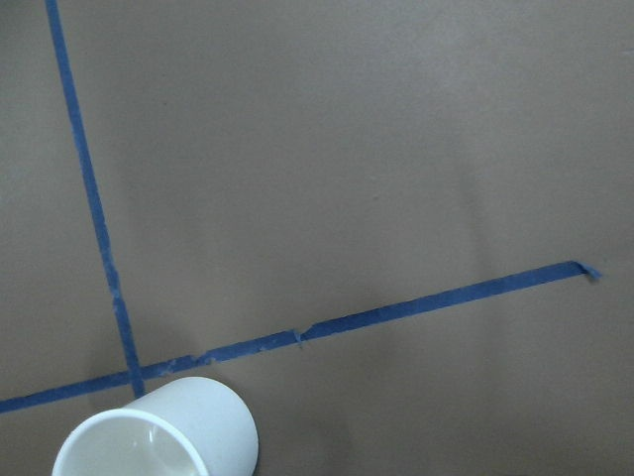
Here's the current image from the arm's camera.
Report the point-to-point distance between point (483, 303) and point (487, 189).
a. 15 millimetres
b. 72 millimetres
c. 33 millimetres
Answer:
b.
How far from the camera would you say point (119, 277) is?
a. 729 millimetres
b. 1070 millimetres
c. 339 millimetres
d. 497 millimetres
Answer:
c.
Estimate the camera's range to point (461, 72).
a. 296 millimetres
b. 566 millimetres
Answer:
a.
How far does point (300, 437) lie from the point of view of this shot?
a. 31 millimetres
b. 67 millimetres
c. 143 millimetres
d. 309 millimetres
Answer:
d.
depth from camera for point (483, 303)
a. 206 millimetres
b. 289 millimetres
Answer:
b.
